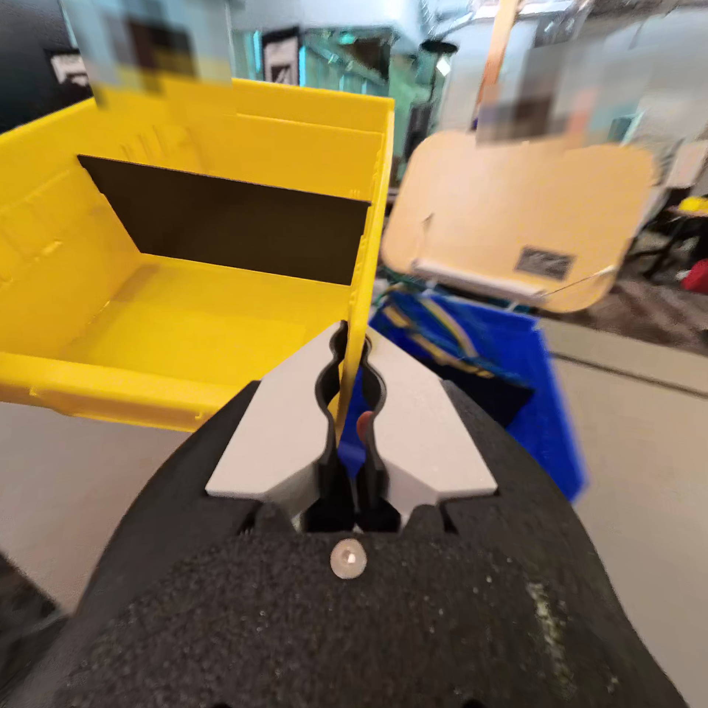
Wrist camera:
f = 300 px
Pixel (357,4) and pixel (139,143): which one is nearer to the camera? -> Pixel (139,143)
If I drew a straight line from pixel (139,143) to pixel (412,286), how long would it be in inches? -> Around 11.2 in
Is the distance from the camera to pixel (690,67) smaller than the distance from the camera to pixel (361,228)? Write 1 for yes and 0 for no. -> 0
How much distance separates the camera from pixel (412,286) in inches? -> Around 14.1 in
